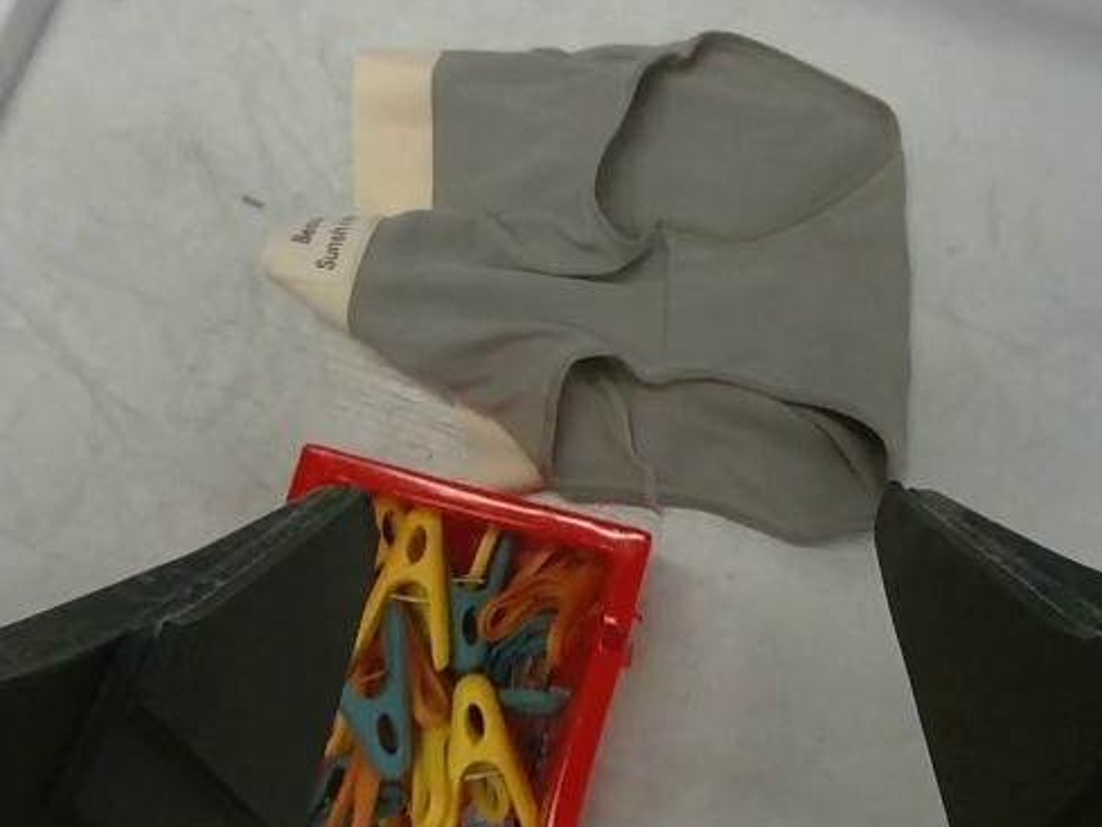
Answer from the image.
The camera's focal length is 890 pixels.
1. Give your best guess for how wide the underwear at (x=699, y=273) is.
24.3cm
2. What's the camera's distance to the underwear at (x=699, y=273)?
38.0cm
